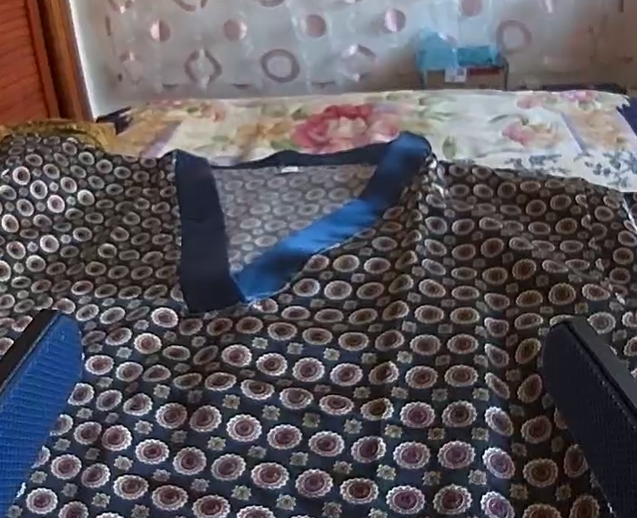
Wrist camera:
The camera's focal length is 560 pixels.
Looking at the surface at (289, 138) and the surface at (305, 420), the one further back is the surface at (289, 138).
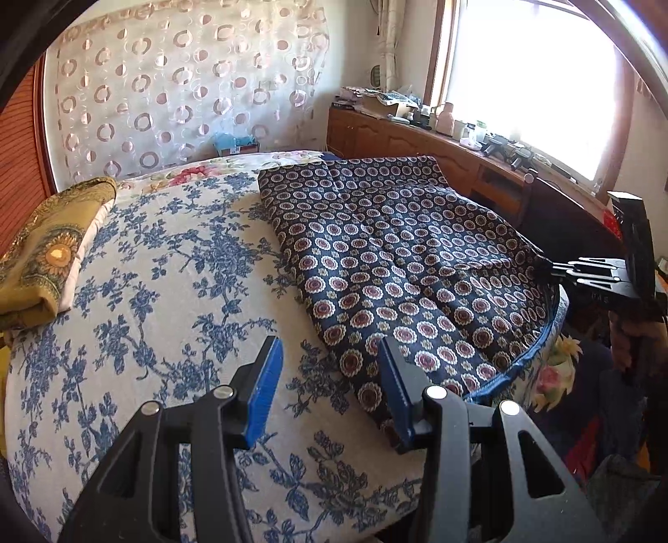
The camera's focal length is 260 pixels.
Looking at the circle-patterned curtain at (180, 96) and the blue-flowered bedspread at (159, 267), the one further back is the circle-patterned curtain.
